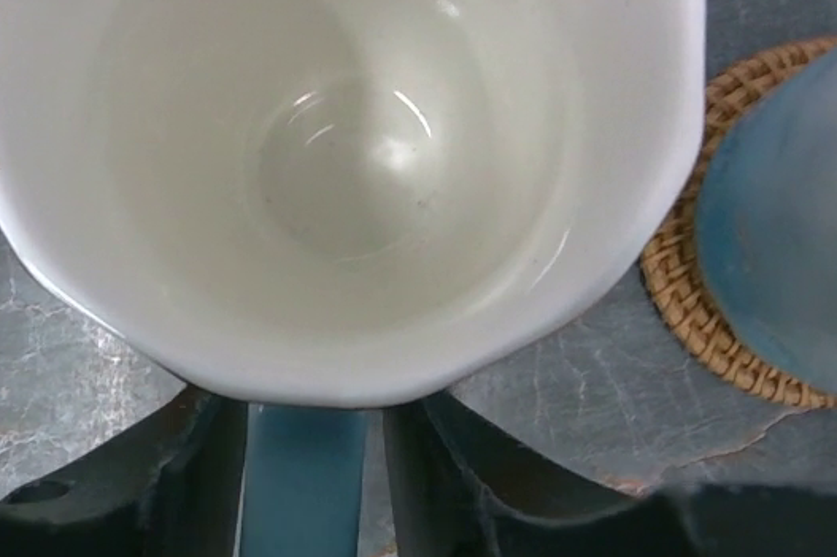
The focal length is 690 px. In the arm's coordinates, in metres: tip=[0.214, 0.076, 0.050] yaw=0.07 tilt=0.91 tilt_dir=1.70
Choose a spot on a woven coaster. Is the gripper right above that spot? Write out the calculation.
Woven coaster: at (739, 88)
Where the gripper would land: (315, 361)
Gap right in the picture: about 0.109 m
Gap up in the picture: about 0.070 m
Picture right, in the arm's axes = (cos(yaw), sin(yaw)) = (cos(0.07), sin(0.07)) = (0.998, 0.070)
Picture up, in the arm's axes = (-sin(yaw), cos(yaw)) = (-0.070, 0.998)
Move = gap right * picture right + gap up * picture up = 0.109 * (0.998, 0.070) + 0.070 * (-0.070, 0.998) = (0.104, 0.077) m
Goal = tip + move = (0.214, 0.076) + (0.104, 0.077) = (0.318, 0.153) m
Distance to move = sqrt(0.104^2 + 0.077^2) = 0.129 m
Lined up (within 0.02 m)? 0.129 >= 0.02, so no
